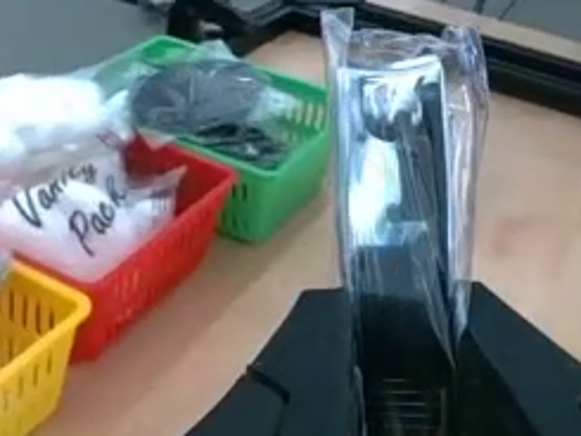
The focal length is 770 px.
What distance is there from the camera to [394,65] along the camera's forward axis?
104mm

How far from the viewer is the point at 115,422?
0.331 metres

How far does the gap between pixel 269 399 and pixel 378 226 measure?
33 mm

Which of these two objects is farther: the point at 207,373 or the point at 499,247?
the point at 499,247

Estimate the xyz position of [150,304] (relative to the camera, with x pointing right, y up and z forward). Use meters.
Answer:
(-0.067, -0.041, 0.379)

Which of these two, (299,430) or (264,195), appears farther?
(264,195)

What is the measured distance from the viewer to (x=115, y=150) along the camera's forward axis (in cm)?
37.0

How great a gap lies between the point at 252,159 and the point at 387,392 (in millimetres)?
330

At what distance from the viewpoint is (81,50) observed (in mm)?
2594

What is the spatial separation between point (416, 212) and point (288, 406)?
37 millimetres

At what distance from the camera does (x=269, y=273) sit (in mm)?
417

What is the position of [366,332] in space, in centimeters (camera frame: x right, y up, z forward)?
(0.9, -1.3, 9.1)

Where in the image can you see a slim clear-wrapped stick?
(397,193)

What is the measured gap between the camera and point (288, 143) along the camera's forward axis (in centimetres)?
44.1

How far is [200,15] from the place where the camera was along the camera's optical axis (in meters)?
0.651

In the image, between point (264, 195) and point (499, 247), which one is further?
point (499, 247)

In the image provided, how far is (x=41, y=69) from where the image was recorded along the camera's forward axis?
2.449 metres
